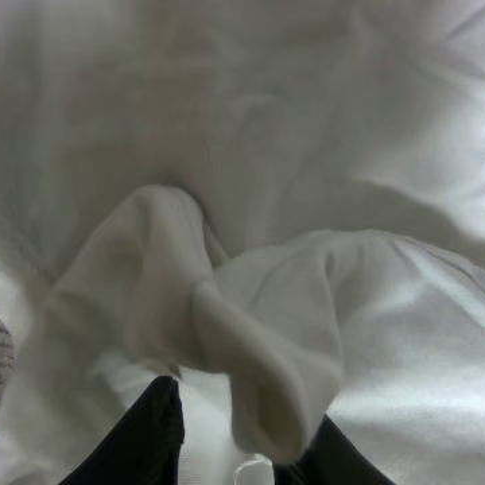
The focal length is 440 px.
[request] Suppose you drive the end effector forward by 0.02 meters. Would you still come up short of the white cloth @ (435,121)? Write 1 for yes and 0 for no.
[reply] 1
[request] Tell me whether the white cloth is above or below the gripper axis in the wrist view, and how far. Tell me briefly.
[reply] Should be 0.052 meters up.
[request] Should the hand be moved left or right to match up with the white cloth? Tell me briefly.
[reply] Hmm, right.
